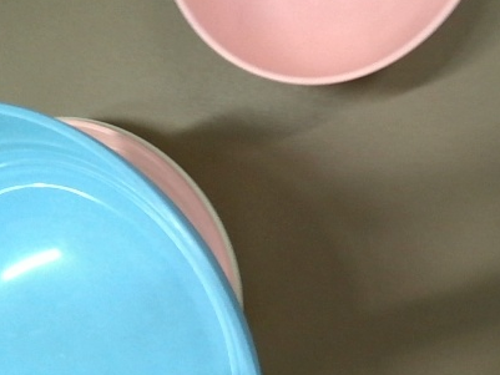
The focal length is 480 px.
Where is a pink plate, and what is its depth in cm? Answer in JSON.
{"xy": [297, 11], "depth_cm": 23.5}
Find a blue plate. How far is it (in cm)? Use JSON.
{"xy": [70, 325], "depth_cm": 16.1}
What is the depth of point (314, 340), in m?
0.281
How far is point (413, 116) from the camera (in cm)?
24.5
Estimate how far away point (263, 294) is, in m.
0.283
